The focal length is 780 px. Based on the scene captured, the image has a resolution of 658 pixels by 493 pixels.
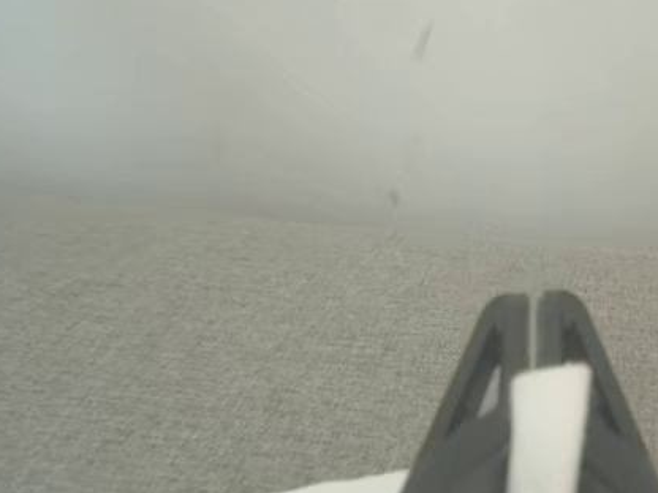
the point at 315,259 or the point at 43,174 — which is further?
the point at 43,174

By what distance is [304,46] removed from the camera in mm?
369

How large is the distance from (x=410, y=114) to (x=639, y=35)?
0.113 meters

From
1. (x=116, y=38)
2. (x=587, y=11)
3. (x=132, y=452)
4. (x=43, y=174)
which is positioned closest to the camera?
(x=132, y=452)

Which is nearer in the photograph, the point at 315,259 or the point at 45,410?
the point at 45,410

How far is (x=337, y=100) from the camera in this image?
38.1 centimetres

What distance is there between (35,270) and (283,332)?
0.090 meters

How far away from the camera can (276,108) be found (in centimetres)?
39.7

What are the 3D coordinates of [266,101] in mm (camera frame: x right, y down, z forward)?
(-27, -69, 397)

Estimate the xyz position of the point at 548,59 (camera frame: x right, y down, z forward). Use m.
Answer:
(0.092, -0.082, 0.324)

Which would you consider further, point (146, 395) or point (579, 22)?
point (579, 22)

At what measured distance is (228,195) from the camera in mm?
444

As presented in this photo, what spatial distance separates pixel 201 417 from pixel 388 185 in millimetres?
227

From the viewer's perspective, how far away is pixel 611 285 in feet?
0.653

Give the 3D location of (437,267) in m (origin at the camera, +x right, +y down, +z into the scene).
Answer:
(0.030, 0.005, 0.222)

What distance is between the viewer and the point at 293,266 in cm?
23.6

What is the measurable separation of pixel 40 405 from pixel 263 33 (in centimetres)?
21.6

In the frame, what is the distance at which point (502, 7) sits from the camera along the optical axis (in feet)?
1.046

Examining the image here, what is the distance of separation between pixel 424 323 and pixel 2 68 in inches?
12.67

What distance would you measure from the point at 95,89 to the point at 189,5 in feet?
0.261

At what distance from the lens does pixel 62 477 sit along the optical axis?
0.188 m

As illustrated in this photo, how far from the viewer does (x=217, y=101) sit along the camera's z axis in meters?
0.408

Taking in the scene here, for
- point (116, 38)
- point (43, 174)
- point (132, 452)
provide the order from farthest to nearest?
point (43, 174) → point (116, 38) → point (132, 452)
